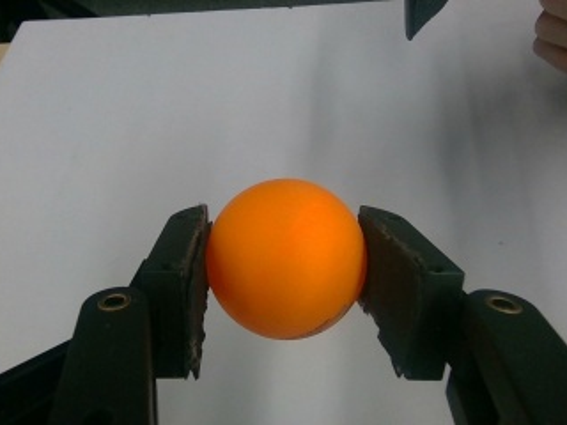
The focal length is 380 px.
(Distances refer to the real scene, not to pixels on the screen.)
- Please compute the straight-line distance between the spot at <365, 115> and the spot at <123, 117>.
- About 174 millimeters
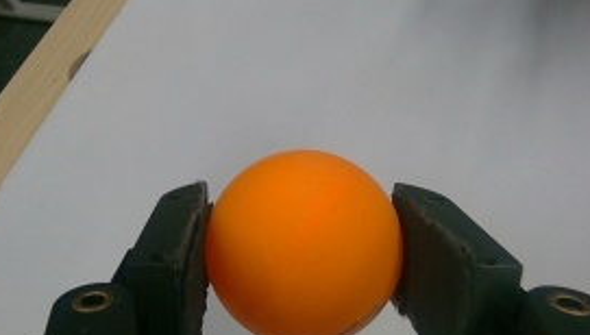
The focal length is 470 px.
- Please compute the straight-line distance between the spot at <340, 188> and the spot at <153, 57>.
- About 358 millimeters
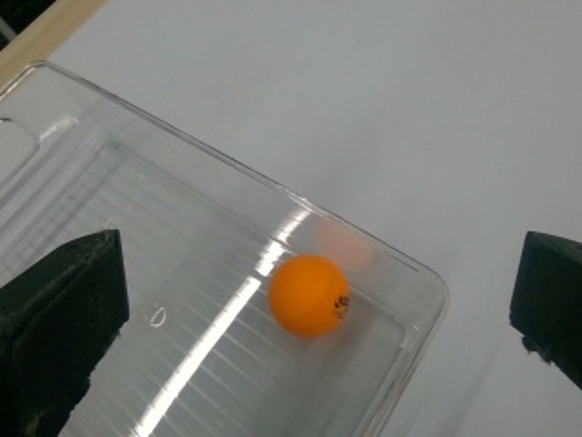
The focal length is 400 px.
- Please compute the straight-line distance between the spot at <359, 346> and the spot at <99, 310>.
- About 156 millimeters
